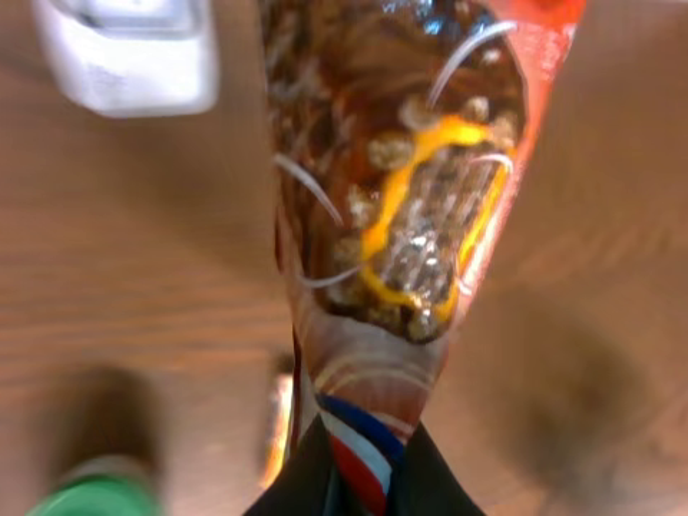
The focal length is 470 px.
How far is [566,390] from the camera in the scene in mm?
422

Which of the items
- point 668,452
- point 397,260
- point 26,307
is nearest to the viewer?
point 397,260

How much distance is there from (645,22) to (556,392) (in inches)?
20.19

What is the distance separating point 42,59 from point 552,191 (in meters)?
0.452

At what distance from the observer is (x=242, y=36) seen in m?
0.385

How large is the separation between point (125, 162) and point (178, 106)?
58mm

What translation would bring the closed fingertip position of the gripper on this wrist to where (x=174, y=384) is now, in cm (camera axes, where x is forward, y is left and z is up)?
(21.8, 11.5, -5.1)

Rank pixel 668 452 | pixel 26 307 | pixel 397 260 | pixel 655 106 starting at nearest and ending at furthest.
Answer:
pixel 397 260 < pixel 26 307 < pixel 668 452 < pixel 655 106

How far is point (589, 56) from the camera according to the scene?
1.767 feet

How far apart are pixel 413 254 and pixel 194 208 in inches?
11.90

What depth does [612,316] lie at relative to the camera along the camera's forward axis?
0.460 m

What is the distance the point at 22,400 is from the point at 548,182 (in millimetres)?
473

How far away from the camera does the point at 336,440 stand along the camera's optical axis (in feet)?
0.222

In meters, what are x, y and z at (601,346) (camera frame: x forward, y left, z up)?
(0.446, -0.253, -0.087)

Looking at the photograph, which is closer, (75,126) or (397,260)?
(397,260)

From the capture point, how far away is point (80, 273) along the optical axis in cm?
30.8

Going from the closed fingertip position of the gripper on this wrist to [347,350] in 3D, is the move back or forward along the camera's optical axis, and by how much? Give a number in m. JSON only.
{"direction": "back", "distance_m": 0.028}

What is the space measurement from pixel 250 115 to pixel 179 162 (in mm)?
69

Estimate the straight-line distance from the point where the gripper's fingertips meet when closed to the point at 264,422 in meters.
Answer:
0.253

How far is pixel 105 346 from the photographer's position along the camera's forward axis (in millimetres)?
304

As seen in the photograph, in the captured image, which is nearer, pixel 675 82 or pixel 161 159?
pixel 161 159

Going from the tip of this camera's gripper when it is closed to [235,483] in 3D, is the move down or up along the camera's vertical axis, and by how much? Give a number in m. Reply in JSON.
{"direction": "down", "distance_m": 0.117}

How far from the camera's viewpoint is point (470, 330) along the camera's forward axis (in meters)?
0.399

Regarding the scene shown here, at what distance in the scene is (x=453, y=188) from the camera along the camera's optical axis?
0.216 ft

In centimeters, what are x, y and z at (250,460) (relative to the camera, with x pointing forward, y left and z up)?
(31.9, 6.4, -13.9)

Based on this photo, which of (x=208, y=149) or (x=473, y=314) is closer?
(x=208, y=149)

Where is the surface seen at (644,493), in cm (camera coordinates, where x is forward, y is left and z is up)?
(42.8, -28.5, -22.4)
